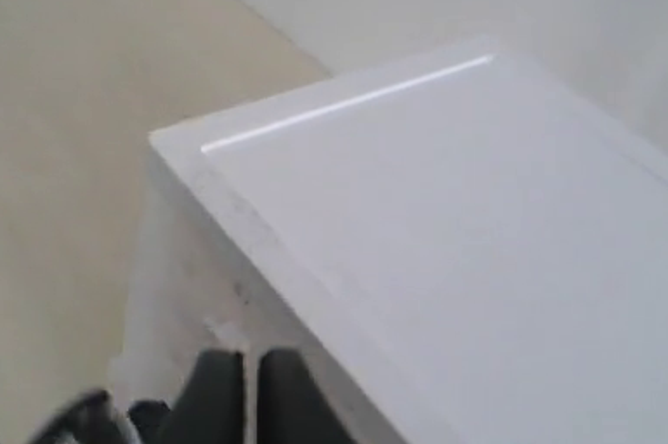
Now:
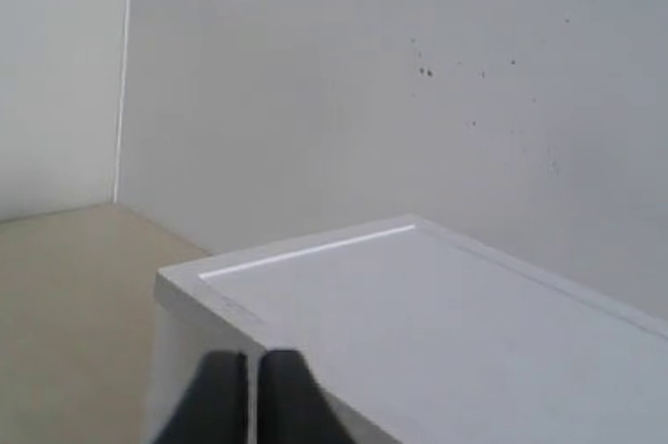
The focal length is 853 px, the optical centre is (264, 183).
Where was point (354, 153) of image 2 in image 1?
out of view
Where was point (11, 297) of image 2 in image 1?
out of view
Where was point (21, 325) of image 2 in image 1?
[7, 79]
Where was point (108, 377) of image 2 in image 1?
[103, 157]
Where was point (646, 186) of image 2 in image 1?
out of view
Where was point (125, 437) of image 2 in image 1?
[118, 241]
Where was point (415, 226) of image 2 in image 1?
[491, 59]
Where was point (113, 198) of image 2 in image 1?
out of view
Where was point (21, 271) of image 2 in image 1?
[10, 2]
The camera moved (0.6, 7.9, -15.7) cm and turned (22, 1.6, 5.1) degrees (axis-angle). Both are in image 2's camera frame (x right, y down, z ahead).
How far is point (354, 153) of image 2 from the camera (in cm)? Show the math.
Match in image 1: out of view, so can't triangulate
Depth by eye ≈ 95.0 cm
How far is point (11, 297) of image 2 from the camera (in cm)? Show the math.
Match in image 1: out of view, so can't triangulate
Depth by eye ≈ 100.1 cm
